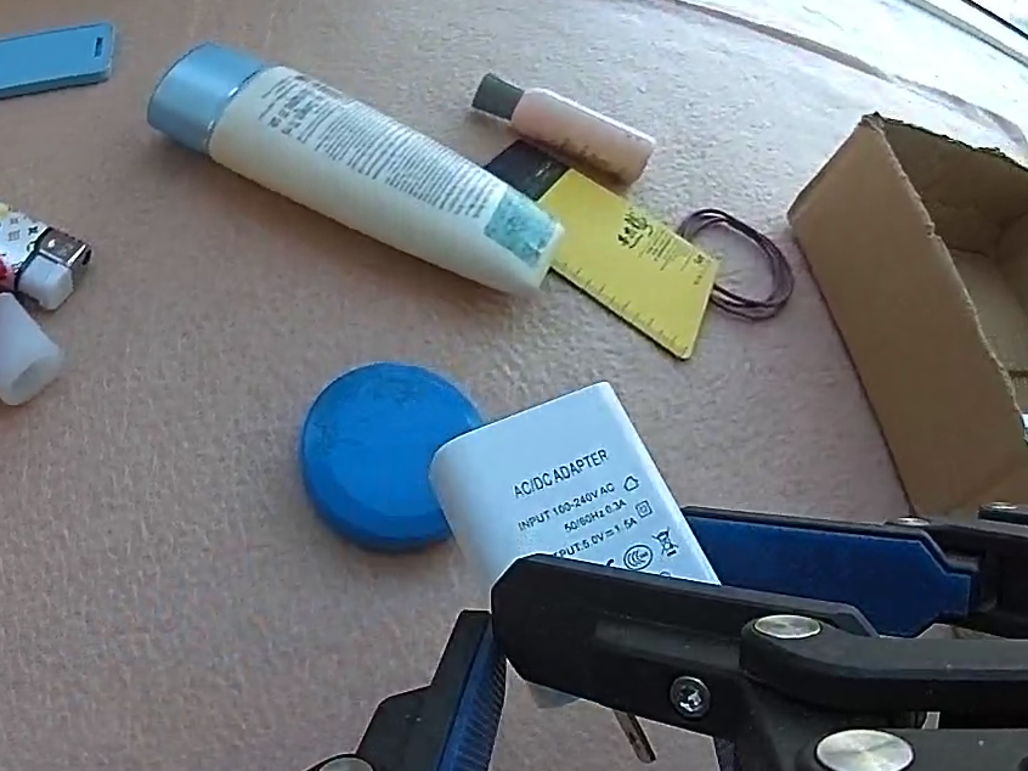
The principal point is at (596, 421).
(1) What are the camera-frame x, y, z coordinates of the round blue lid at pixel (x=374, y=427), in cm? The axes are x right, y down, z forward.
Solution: (-5.8, -0.2, 18.1)
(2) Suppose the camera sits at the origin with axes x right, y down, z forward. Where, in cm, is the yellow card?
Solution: (0.9, -6.1, 26.0)
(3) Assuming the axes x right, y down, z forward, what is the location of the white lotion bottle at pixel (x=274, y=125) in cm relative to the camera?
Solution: (-9.9, -9.3, 19.4)
